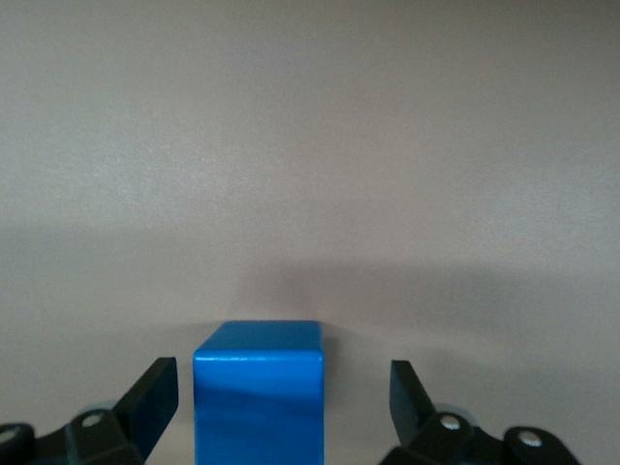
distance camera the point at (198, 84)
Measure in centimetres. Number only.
18.3

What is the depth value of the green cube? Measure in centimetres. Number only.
not in view

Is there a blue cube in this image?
yep

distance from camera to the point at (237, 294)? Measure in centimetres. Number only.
18.5

